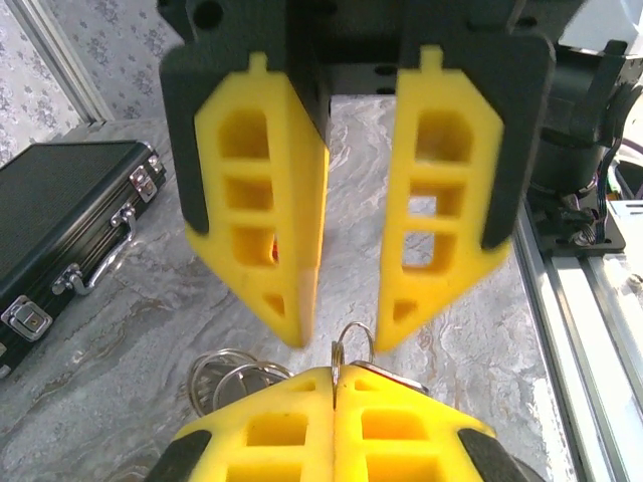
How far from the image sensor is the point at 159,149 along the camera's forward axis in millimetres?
610

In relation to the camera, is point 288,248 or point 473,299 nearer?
point 288,248

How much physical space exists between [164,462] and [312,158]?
7.3cm

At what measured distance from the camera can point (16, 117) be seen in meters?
0.65

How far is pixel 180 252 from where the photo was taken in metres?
0.44

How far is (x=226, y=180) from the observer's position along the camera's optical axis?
0.08 m

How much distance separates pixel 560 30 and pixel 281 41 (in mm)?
69

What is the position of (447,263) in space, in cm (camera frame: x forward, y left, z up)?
(8.2, -2.5, -0.5)

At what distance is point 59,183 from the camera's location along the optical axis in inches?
17.72

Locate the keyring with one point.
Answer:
(352, 339)

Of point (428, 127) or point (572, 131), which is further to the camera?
point (572, 131)

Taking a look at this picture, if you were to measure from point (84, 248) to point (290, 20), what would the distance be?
0.41 meters

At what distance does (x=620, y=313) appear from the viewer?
306mm

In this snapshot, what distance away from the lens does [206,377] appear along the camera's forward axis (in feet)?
1.04

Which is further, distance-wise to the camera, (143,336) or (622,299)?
(143,336)

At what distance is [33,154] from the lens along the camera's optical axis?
1.696 feet

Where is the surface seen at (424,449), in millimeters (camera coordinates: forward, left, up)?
(59, -15, -31)

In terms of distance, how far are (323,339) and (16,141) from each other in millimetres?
651
